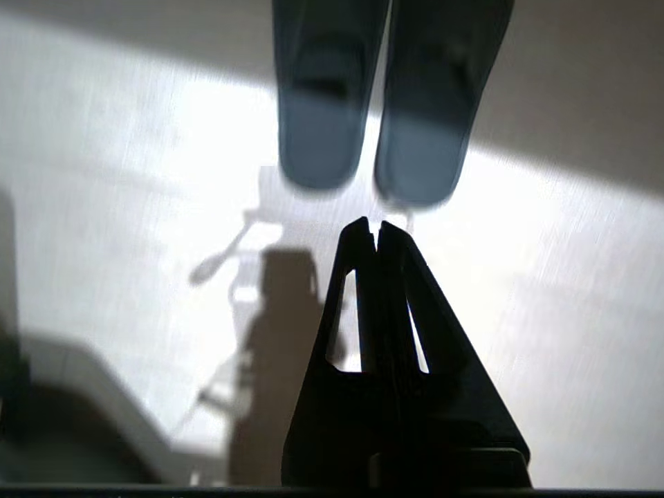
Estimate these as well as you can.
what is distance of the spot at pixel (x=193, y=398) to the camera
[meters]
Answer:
0.488m.
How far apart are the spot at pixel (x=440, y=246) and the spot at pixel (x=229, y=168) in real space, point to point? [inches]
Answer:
9.0in.
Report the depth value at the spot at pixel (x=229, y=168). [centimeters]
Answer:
44.4cm.
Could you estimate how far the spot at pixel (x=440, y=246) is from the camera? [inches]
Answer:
18.2in.
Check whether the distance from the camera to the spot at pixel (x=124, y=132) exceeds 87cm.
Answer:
No.
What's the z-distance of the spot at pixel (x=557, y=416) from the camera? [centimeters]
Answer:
50.0cm.
